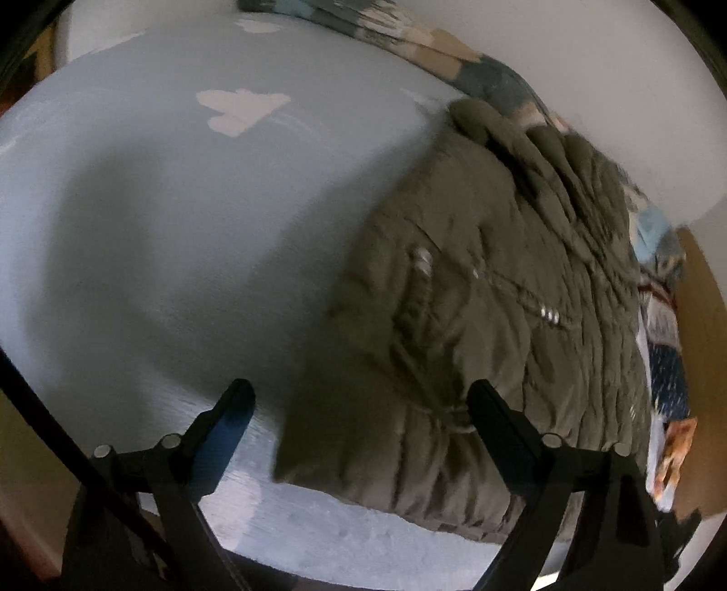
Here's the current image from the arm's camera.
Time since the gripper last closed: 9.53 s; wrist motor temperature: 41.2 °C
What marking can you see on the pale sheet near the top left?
There is a white, heart-like shape on it.

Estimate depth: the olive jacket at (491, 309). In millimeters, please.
154 millimeters

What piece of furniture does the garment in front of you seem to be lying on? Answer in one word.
Bed

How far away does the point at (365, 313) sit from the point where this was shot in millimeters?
113 millimeters

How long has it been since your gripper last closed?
It has been 9.53 seconds since my gripper last closed.

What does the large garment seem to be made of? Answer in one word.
Fabric

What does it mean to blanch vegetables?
Boil briefly, then cool in ice water

